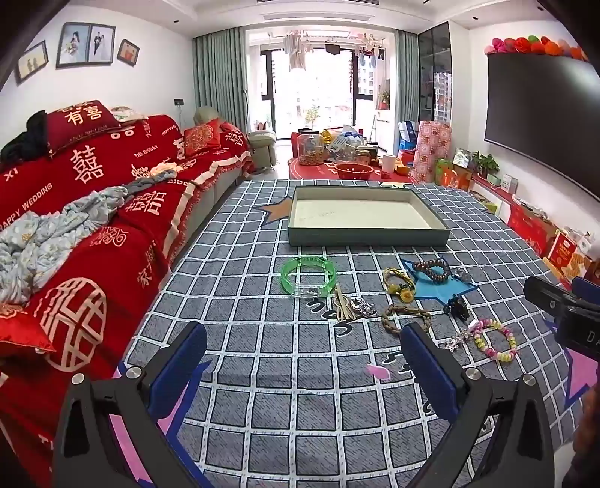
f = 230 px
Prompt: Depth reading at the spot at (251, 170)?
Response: 2.49 m.

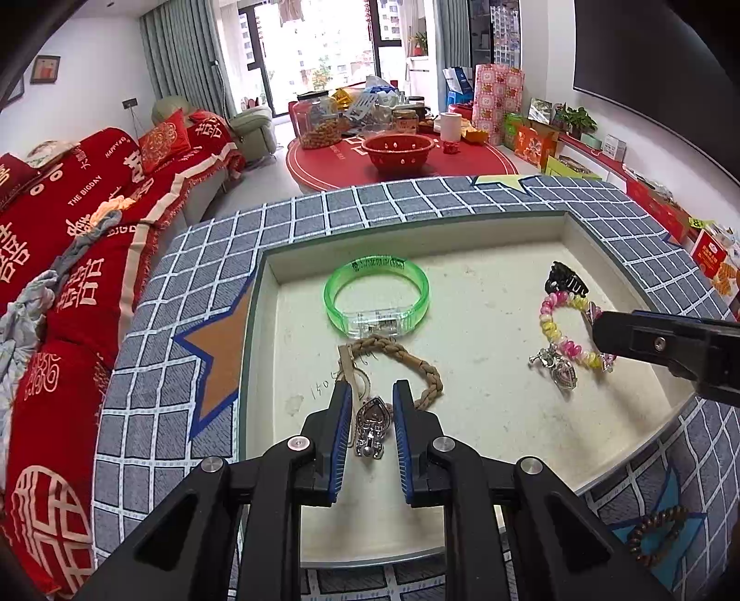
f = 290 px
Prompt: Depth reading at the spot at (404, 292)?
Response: 0.21 m.

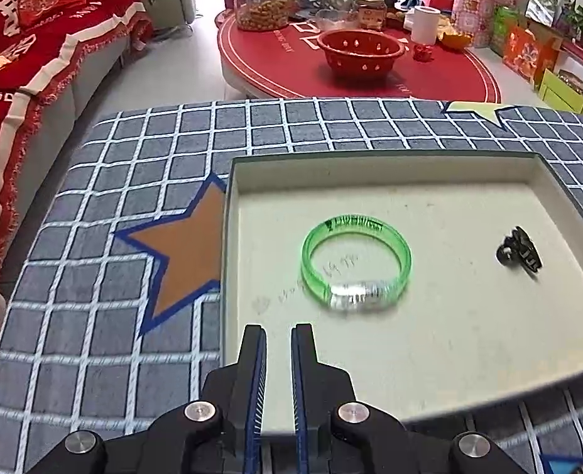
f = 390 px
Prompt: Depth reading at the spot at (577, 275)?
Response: 0.26 m.

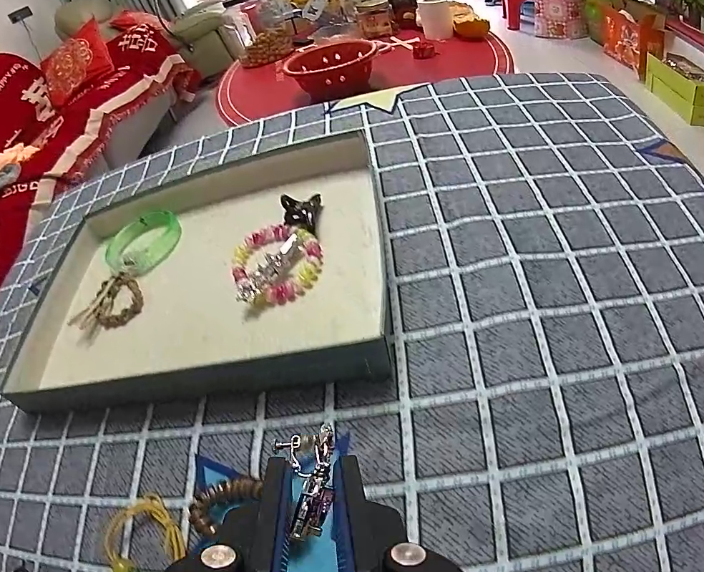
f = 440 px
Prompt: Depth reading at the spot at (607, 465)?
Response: 0.17 m.

